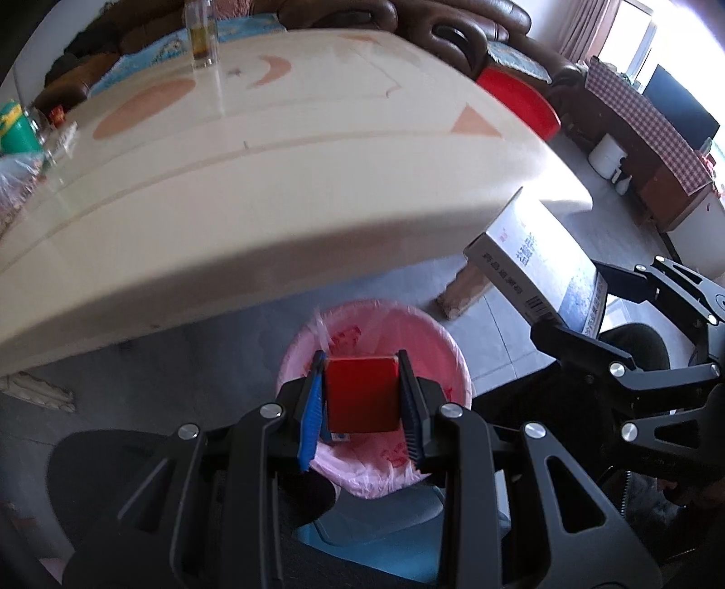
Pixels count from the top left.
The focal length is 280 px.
Input: What's the range from the camera to the spot at column 398, row 479, in cm? Round it. Tell me briefly.
Output: Looks like 28 centimetres.
Input: Does the spot at column 271, row 344 or the spot at column 320, row 271 sit farther from the camera? Answer in a sentence.
Output: The spot at column 271, row 344 lies farther out.
Input: Please estimate how far the spot at column 200, row 435 lies from the spot at column 523, row 171. Report lengths in cm. Round it. Answer in a sentence.
Output: It comes to 37 centimetres.
Input: I need to know: is the spot at column 339, row 529 over 20 centimetres from the camera?
Output: Yep.
Input: Between the spot at column 320, row 271 and the spot at column 271, row 344, what's the distance, in cm? Round it. Tell me briefly.
Output: About 44 centimetres apart.
